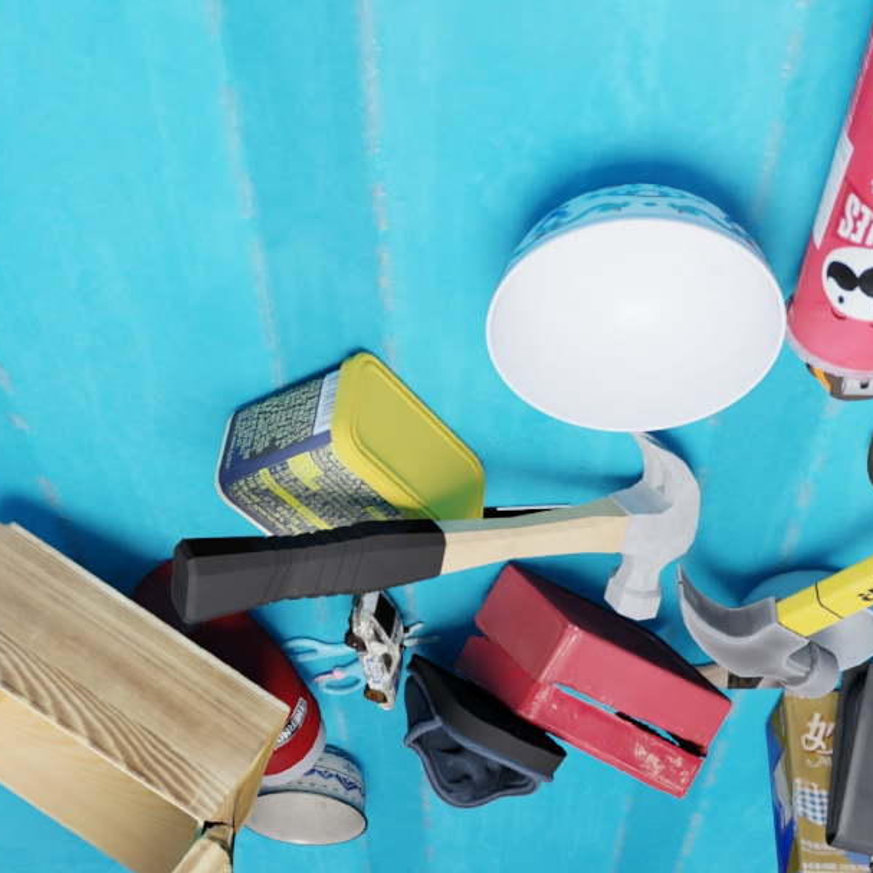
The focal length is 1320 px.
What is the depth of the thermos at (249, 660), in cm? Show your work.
Edges: (163, 562), (310, 766)
Physical size parallel to the image plane: about 19.0 cm
Size in pixels = sqrt((310 - 163)^2 + (766 - 562)^2) = 251 px
Depth = focal length * physical size / size in pixels = 1320 * 19.0 / 251 = 99.9 cm
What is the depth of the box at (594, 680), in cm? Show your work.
Edges: (474, 618), (712, 740)
Physical size parallel to the image plane: about 18.6 cm
Size in pixels = sqrt((712 - 474)^2 + (740 - 618)^2) = 267 px
Depth = focal length * physical size / size in pixels = 1320 * 18.6 / 267 = 92.0 cm
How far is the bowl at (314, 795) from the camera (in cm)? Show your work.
Edges: (246, 822), (367, 822)
Physical size parallel to the image plane: about 10.8 cm
Size in pixels = 367 - 246 = 121 px
Depth = focal length * physical size / size in pixels = 1320 * 10.8 / 121 = 117.8 cm
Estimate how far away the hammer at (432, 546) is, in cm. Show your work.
Edges: (175, 546), (691, 543)
Physical size parallel to the image plane: about 29.6 cm
Size in pixels = sqrt((691 - 175)^2 + (546 - 543)^2) = 516 px
Depth = focal length * physical size / size in pixels = 1320 * 29.6 / 516 = 75.7 cm
